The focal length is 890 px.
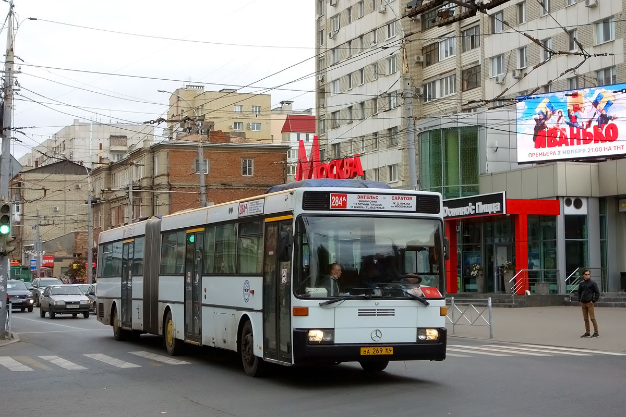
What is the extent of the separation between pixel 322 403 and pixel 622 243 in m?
32.3

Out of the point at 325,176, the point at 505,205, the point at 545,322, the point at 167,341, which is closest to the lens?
the point at 167,341

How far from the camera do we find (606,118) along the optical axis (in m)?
40.0

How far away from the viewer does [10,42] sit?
25562mm

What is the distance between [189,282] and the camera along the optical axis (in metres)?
17.2

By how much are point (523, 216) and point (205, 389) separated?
28.0 metres

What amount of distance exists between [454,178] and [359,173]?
21.4ft

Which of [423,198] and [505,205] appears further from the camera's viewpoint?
[505,205]

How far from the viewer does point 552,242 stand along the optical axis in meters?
39.3

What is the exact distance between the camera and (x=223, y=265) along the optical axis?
15.4m

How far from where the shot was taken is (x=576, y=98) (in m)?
40.9

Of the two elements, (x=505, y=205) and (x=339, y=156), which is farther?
(x=339, y=156)

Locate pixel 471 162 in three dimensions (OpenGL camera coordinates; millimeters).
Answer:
(8105, 2337, -45438)

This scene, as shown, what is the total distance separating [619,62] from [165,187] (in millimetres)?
39695

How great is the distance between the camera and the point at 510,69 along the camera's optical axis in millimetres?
48406

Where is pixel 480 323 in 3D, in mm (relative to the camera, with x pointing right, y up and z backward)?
(5084, -3487, -26906)

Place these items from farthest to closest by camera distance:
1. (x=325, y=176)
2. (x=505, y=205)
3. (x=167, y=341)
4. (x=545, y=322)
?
(x=325, y=176) → (x=505, y=205) → (x=545, y=322) → (x=167, y=341)

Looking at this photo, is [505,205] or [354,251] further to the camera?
[505,205]

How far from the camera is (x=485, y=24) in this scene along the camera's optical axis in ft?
166

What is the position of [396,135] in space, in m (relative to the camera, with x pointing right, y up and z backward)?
(5.33, 4.69, -56.81)

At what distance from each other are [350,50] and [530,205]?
91.5 feet

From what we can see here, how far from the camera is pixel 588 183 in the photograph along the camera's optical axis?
129 feet

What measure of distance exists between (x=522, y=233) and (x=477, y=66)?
1660 cm
